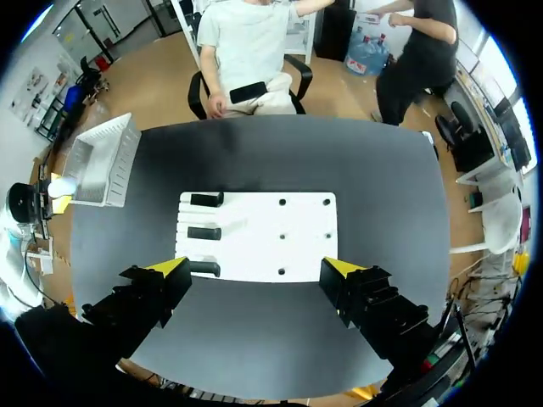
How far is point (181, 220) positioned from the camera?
32.1cm

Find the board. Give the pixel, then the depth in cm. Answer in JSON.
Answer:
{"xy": [264, 233], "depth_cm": 30.7}

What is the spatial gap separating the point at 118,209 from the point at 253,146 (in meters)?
0.370

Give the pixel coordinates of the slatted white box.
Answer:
[106,162]

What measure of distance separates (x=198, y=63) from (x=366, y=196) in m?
1.923

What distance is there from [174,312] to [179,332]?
0.051 meters

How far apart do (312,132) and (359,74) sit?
1751mm

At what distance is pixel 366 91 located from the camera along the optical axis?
129.6cm

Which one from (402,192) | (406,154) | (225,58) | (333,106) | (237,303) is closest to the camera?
(237,303)

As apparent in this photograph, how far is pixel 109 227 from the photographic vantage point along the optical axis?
33.5cm

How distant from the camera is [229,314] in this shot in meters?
0.277

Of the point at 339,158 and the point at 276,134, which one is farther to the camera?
the point at 276,134

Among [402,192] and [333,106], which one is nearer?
[402,192]

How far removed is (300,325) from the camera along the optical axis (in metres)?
0.264

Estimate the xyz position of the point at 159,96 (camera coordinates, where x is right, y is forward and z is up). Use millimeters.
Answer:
(-1083, 1443, 1075)

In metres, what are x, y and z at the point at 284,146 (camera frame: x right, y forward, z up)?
(0.047, 0.356, 0.106)

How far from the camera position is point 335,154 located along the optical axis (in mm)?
344

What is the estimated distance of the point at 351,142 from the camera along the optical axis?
35.0cm

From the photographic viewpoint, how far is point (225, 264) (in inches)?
11.69
